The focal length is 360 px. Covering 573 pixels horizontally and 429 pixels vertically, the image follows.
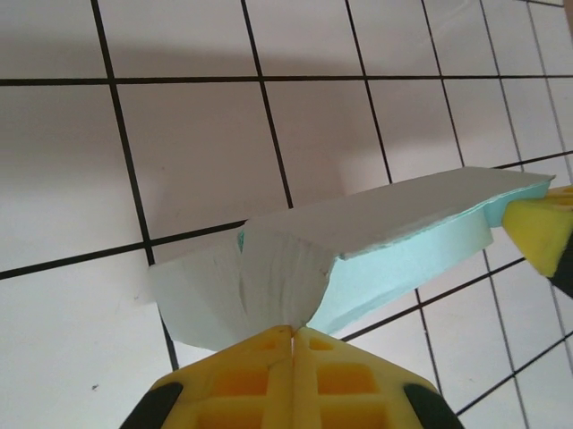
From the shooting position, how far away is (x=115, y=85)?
0.693ft

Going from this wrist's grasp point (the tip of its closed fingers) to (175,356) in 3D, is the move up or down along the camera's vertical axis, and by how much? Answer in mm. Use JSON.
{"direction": "down", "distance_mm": 48}

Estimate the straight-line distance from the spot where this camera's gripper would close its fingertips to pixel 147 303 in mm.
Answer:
138

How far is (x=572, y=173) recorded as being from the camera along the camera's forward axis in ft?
1.448

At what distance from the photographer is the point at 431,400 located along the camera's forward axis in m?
0.058

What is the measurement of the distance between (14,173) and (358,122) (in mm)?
237

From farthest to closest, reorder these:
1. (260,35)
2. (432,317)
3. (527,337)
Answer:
(527,337), (432,317), (260,35)

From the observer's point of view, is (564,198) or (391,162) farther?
(391,162)

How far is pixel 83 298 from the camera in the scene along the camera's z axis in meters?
0.190

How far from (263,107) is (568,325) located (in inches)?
16.30

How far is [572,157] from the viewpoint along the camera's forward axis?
17.58 inches

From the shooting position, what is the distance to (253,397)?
0.059 meters

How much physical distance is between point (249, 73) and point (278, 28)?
5.0cm

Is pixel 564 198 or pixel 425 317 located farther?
pixel 425 317

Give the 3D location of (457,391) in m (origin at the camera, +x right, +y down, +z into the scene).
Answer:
(0.150, 0.152, 0.305)

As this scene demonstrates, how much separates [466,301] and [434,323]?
4.5 cm

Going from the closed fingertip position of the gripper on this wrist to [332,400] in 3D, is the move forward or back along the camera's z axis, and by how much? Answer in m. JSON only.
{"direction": "back", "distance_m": 0.035}

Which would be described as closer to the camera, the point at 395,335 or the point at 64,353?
the point at 64,353

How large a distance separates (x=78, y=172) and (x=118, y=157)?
0.023 m

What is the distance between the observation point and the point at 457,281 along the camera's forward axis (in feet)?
1.060

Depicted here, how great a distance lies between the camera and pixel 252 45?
258mm

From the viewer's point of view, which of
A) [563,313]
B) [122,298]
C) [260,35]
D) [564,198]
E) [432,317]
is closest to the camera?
[564,198]

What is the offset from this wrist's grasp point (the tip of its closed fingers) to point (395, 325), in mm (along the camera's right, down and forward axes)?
(87, 54, 190)

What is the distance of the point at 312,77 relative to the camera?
278 mm

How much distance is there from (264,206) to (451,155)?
207 mm

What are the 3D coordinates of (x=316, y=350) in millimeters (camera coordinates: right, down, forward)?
(7, 30, 78)

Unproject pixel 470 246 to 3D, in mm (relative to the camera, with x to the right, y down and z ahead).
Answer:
(91, 15, 173)
